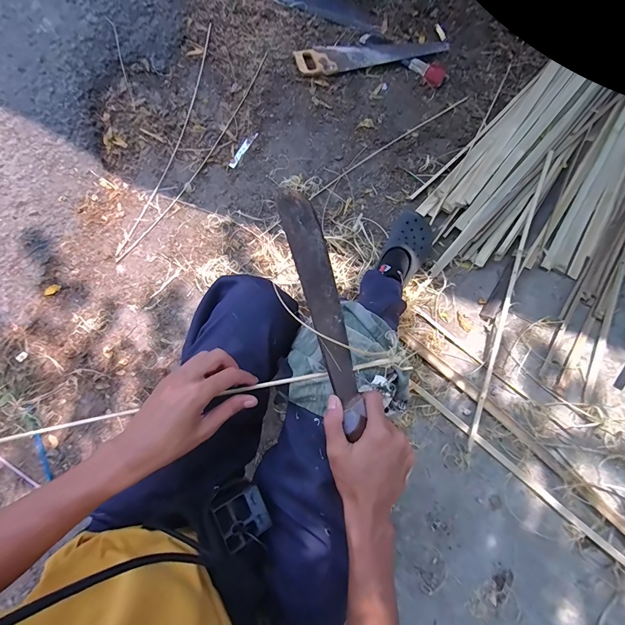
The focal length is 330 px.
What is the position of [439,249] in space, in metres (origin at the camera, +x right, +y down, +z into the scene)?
(0.382, -0.190, 1.006)

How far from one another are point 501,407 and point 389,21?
4.382 feet

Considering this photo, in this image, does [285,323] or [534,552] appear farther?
[534,552]

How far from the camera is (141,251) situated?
99.2cm

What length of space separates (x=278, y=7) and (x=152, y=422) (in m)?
1.518

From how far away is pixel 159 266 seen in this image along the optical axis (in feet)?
3.220

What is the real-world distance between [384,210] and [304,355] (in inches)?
29.84

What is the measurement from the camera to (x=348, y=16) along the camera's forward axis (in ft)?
4.031

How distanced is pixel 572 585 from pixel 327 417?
83.7 centimetres

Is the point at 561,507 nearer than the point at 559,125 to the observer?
Yes

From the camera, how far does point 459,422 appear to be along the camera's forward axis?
839mm

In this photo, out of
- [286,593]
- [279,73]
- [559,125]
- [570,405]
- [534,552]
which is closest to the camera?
[286,593]

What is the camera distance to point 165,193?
1.049 meters

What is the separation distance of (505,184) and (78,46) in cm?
144.3

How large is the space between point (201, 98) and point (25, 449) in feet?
3.838

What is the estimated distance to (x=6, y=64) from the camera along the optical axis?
41.93 inches

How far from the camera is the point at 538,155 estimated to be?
3.348 feet

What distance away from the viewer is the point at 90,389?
2.914 ft

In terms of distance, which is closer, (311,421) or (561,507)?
(311,421)

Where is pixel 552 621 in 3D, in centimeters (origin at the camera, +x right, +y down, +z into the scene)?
(52.5, 67.7, 73.0)

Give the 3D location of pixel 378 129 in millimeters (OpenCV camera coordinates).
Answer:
(220, -614, 1115)

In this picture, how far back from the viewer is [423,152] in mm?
1098

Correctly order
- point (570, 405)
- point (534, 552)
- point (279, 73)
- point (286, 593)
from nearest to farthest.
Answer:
point (286, 593) < point (534, 552) < point (570, 405) < point (279, 73)
